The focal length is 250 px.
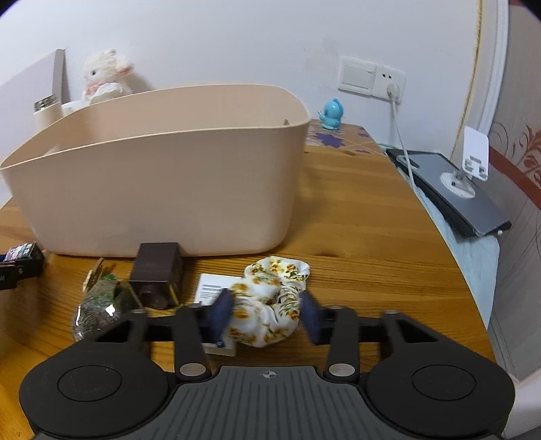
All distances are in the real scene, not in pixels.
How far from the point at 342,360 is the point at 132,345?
0.202ft

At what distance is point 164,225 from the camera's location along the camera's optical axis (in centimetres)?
17.6

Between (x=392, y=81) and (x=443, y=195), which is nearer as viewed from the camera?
(x=443, y=195)

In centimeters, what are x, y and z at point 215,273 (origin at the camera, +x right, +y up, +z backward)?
(-4.4, -3.0, -20.5)

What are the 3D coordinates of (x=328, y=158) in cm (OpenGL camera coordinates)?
(9.6, 12.9, -39.0)

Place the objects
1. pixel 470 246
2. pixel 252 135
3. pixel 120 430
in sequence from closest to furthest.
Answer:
pixel 120 430, pixel 252 135, pixel 470 246

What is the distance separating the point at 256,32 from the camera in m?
0.432

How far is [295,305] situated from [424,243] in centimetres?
19.6

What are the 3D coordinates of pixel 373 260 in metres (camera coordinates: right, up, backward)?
(0.100, -0.021, -0.225)

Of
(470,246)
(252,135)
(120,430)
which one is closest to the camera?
(120,430)

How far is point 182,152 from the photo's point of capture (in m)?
0.136

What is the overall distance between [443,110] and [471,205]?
1.009ft

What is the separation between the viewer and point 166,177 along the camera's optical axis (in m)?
0.146

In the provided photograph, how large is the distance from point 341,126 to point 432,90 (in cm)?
29.3

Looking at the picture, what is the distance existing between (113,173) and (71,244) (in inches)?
4.26

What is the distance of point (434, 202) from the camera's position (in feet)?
1.416

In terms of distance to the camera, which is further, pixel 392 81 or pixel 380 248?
pixel 392 81

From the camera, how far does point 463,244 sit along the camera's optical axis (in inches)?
15.27

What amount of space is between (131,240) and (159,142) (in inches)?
3.66

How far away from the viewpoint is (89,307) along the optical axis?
138 mm

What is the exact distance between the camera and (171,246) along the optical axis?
183 millimetres

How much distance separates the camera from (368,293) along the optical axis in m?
0.197

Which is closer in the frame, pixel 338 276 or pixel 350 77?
pixel 338 276
